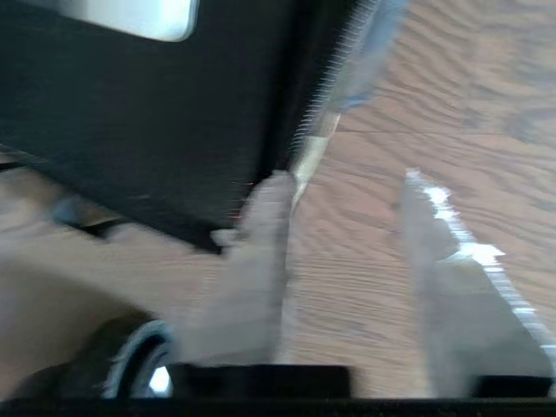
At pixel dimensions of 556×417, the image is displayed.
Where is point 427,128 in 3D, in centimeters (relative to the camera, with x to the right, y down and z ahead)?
(10.6, -5.7, 25.7)

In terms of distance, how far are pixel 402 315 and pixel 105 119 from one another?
346mm

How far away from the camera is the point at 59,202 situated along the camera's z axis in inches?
15.22

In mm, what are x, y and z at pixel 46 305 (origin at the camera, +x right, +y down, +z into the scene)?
(-301, 127, 514)

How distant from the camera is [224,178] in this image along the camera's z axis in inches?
5.15

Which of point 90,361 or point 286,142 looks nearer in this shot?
point 286,142

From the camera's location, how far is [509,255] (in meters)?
0.31

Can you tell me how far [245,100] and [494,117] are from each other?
0.675ft

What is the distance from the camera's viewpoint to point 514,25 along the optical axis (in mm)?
209

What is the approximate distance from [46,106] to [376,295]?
1.056 ft

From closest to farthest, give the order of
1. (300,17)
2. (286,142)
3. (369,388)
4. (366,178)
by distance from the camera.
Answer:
(300,17) → (286,142) → (366,178) → (369,388)

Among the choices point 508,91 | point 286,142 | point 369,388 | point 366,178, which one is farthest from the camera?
point 369,388

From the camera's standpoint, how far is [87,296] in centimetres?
48.0

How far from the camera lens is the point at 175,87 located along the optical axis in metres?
0.11

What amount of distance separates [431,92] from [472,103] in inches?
1.14

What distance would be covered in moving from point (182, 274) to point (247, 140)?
12.64 inches

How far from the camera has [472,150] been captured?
259 millimetres

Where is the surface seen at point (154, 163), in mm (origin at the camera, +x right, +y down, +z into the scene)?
(-42, -15, 132)

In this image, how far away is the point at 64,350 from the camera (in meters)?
0.58

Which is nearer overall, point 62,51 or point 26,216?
point 62,51

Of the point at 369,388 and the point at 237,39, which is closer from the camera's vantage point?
the point at 237,39

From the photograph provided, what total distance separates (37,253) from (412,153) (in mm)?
422

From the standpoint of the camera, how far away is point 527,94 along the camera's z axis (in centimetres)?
22.8
